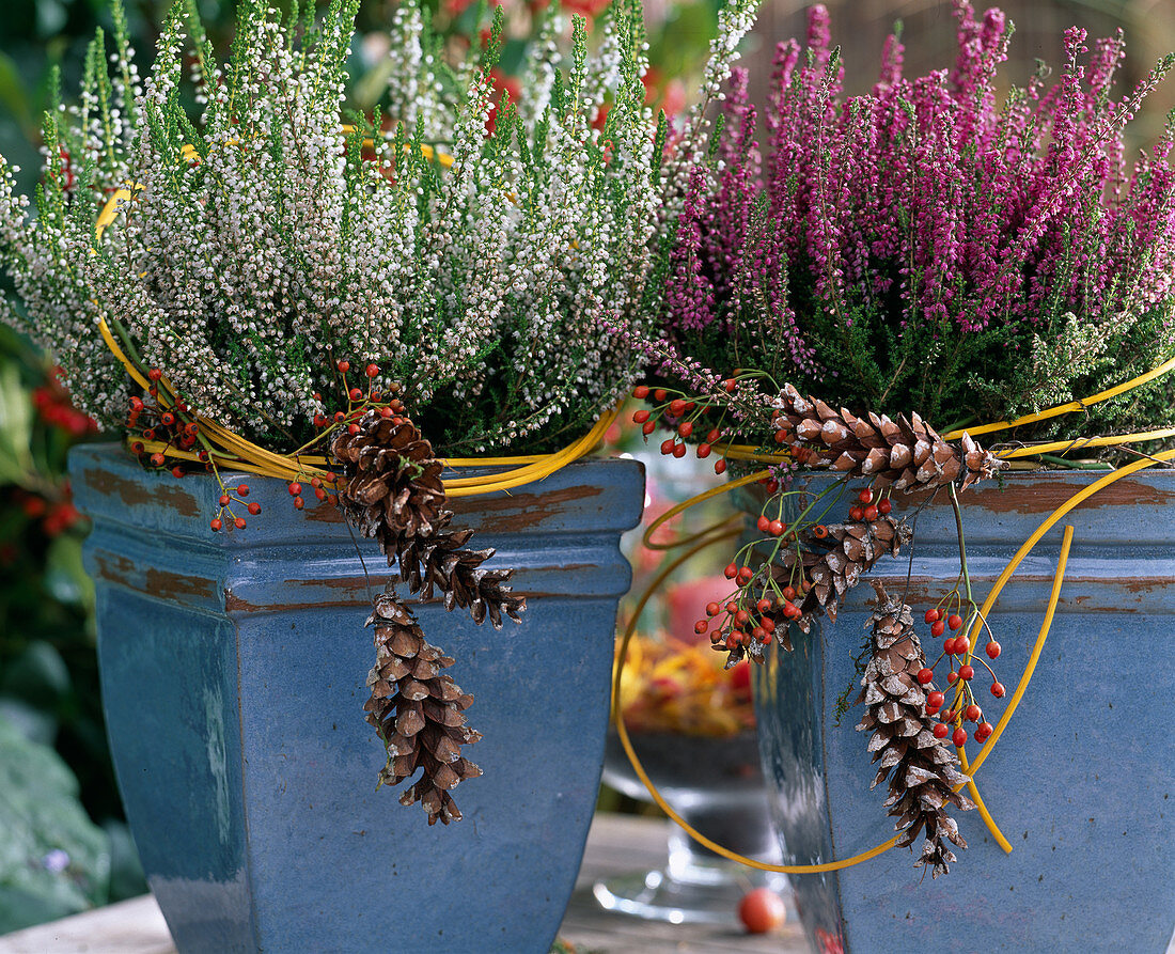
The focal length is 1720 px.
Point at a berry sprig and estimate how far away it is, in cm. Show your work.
Pixel: (772, 576)
Edges: (727, 666), (837, 484)
Apparent span = √((837 − 727)² + (666 − 484)²) = 213 px
Real span ≈ 9.2 cm
Depth = focal length × real span / apparent span = 1720 × 9.2 / 213 = 74.3 cm
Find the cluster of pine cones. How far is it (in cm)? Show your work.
Pixel: (890, 622)
Edges: (836, 410), (936, 875)
Apparent span = √((936 − 836)² + (875 − 410)²) = 476 px
Real span ≈ 20.2 cm
Depth = focal length × real span / apparent span = 1720 × 20.2 / 476 = 73.0 cm
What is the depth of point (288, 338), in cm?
79.4
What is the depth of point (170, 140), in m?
0.771
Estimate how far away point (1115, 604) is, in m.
0.784
